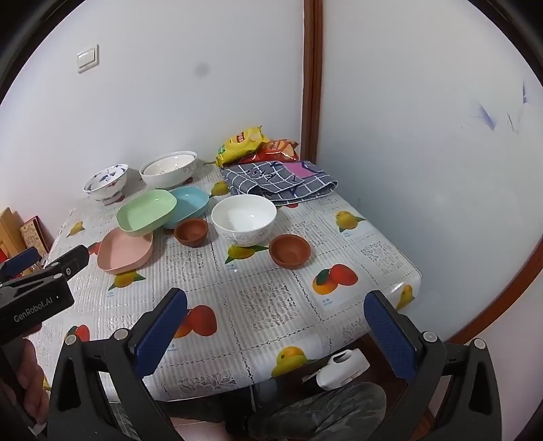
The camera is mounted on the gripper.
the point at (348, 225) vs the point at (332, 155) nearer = point at (348, 225)
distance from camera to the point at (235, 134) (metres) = 0.710
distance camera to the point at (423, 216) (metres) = 0.434
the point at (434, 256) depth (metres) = 0.420
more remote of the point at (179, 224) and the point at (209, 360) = point at (179, 224)
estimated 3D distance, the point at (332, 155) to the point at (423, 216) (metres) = 0.416
